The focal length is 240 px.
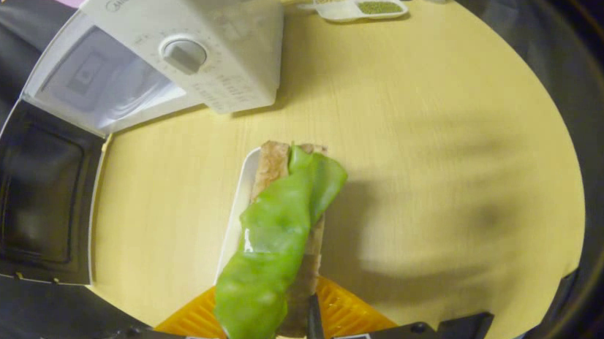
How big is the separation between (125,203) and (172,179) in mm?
128

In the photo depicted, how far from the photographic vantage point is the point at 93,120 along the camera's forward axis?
1.093ft

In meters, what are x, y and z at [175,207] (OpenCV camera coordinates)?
(-0.165, 0.057, 0.273)

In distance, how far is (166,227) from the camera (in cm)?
26.7

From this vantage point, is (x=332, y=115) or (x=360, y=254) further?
(x=332, y=115)

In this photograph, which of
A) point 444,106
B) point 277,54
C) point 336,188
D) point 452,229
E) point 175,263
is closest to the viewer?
point 336,188

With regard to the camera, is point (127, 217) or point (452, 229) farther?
point (127, 217)

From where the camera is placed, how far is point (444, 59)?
233mm

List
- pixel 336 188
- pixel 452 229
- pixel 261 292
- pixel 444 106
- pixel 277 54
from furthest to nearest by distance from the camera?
pixel 277 54 → pixel 444 106 → pixel 452 229 → pixel 336 188 → pixel 261 292

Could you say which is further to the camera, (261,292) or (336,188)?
(336,188)

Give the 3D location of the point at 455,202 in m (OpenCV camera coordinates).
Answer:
(0.147, 0.032, 0.184)

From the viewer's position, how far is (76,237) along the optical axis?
26.8 centimetres

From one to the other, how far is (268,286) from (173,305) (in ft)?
0.824

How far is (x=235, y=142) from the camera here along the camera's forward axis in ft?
0.916

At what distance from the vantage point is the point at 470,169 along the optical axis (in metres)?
0.188

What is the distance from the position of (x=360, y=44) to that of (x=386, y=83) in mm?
90

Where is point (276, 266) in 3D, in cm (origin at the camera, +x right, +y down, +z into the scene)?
(-1.0, 4.7, 9.1)

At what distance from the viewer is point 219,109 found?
10.69 inches

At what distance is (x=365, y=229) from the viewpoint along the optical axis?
0.201 m

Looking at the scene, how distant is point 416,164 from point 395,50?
181 millimetres

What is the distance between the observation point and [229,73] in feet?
0.673

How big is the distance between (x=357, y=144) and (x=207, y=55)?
0.173 m

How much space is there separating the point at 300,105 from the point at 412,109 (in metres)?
0.128
